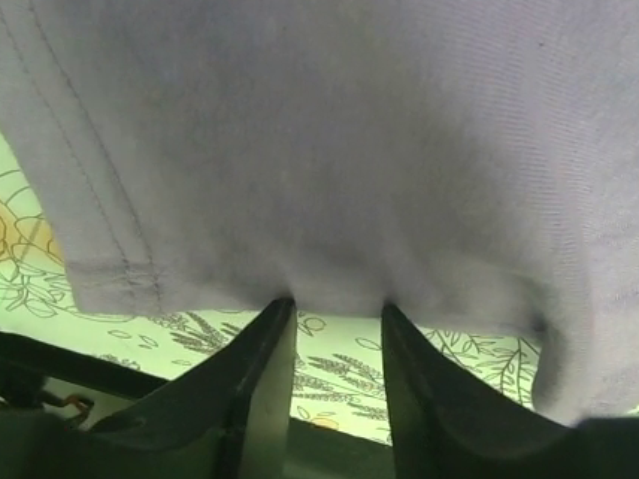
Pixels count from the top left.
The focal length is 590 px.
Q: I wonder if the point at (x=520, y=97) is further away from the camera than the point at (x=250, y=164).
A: nope
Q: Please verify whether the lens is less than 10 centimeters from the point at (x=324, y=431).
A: nope
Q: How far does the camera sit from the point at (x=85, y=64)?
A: Around 10.2 centimeters.
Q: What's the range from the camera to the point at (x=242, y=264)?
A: It's 13.8 centimeters away.
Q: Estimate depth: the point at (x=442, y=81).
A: 9.0 centimeters from the camera.
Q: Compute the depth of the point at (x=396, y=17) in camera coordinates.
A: Close to 8.4 centimeters.
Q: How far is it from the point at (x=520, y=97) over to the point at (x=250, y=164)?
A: Best guess: 5.1 centimeters.
